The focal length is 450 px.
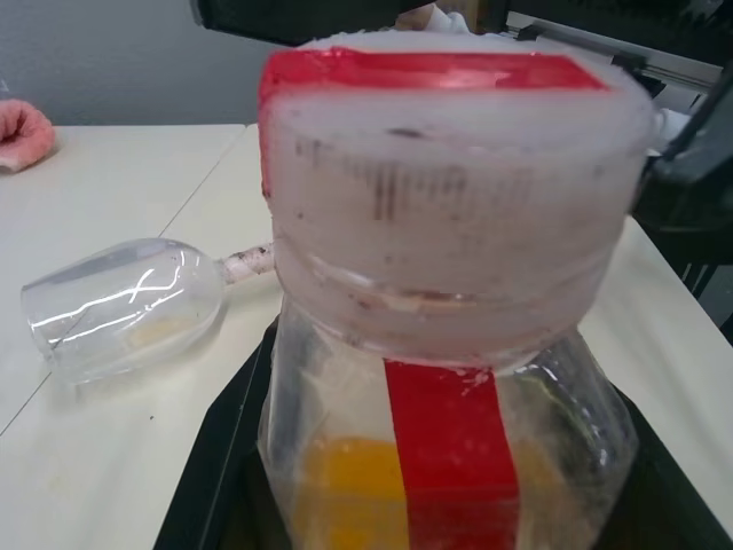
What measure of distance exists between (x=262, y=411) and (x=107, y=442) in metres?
0.209

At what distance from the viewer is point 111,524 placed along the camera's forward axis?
19.7cm

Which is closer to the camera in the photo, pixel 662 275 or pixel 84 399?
pixel 84 399

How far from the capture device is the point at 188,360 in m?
0.271

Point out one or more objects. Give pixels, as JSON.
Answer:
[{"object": "orange drink", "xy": [344, 493]}, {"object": "wine glass", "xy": [126, 305]}]

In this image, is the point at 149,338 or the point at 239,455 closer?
the point at 239,455

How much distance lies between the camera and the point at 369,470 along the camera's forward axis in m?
0.065

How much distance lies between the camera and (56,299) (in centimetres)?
22.4

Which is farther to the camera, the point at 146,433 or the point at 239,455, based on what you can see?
the point at 146,433

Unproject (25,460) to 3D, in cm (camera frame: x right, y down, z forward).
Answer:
(-16.9, 8.9, 22.3)

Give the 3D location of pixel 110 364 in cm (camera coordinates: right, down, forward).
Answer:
(-13.8, 4.6, 24.4)

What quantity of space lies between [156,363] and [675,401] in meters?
0.304

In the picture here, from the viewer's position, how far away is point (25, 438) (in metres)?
0.233

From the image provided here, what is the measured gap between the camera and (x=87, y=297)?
8.93 inches

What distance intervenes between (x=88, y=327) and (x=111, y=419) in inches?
2.08

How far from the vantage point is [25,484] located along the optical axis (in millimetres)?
214

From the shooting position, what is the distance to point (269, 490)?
64 mm

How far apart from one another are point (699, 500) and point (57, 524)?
24.0 cm
